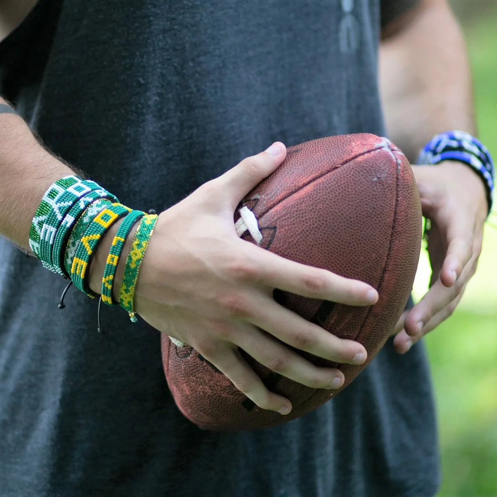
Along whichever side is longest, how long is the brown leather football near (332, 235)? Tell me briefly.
24.6 centimeters, roughly.
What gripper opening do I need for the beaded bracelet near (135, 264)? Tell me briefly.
About 1.0 centimeters, judging by the image.
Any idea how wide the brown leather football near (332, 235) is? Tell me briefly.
Just about 14.3 centimeters.
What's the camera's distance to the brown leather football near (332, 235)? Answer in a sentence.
Its depth is about 63.2 centimeters.
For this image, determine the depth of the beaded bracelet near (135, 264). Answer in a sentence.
I'd estimate 61.1 centimeters.
